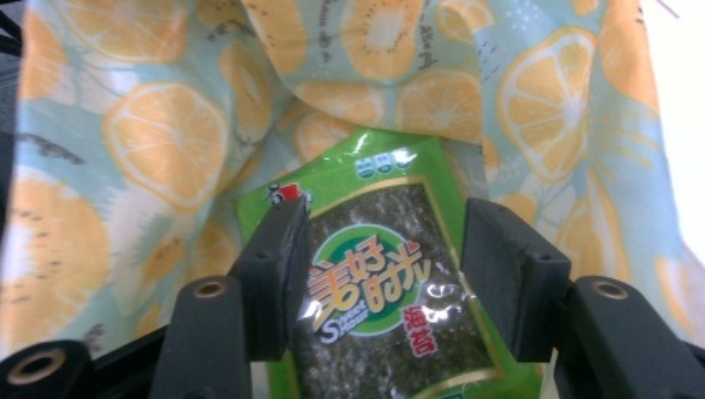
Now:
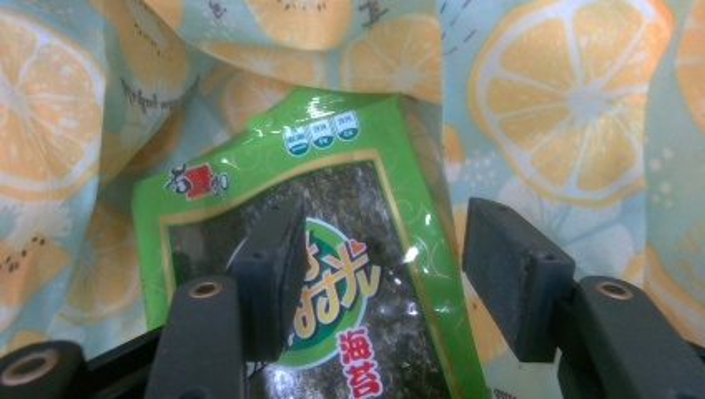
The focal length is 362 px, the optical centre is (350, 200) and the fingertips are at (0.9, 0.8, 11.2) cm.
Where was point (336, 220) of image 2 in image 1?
[396, 226]
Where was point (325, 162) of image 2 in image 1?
[386, 184]
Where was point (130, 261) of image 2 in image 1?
[223, 259]
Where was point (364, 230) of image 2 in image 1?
[418, 233]
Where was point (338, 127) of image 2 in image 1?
[395, 158]
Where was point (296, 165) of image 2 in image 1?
[364, 186]
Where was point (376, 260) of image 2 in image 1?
[427, 255]
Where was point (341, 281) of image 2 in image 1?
[402, 271]
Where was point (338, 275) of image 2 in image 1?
[399, 266]
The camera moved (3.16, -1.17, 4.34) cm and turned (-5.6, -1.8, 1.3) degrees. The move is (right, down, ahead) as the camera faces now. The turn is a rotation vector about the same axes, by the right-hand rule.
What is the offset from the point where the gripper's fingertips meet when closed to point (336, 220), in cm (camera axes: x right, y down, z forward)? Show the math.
Match in image 1: (396, 226)
Lens distortion: small
Without the rotation = (396, 226) rotated by (5.6, 1.8, -1.3) degrees = (408, 189)
Disparity in x = 408 - 336 = 72 px
Pixels from centre = 408 - 350 = 58 px
Depth = (focal length * move right - pixels from centre * move ahead) / disparity = (362 * 3.16 - 58 * 4.34) / 72 = (1143.92 - 251.72) / 72 = 892.2 / 72 = 12.4 cm
Right of the camera = (x - centre x) * depth / focal length = (336 - 350) * 12.4 / 362 = -0.5 cm
Down from the camera = (y - centre y) * depth / focal length = (220 - 200) * 12.4 / 362 = 0.7 cm
Offset = (right, down, depth) - fingertips = (-0.5, 0.7, 12.4) - (0.9, 0.8, 11.2) = (-1.4, -0.1, 1.2) cm
Would closing now pinch that exact spot? maybe
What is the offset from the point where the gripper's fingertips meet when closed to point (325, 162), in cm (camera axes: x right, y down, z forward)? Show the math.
Match in image 1: (386, 184)
Lens distortion: small
Without the rotation = (386, 184) rotated by (5.6, 1.8, -1.3) degrees = (397, 147)
Disparity in x = 397 - 325 = 72 px
Pixels from centre = 397 - 350 = 47 px
Depth = (focal length * move right - pixels from centre * move ahead) / disparity = (362 * 3.16 - 47 * 4.34) / 72 = (1143.92 - 203.98) / 72 = 939.94 / 72 = 13.1 cm
Right of the camera = (x - centre x) * depth / focal length = (325 - 350) * 13.1 / 362 = -0.9 cm
Down from the camera = (y - centre y) * depth / focal length = (162 - 200) * 13.1 / 362 = -1.4 cm
Offset = (right, down, depth) - fingertips = (-0.9, -1.4, 13.1) - (0.9, 0.8, 11.2) = (-1.8, -2.2, 1.9) cm
Would closing now pinch that exact spot? no
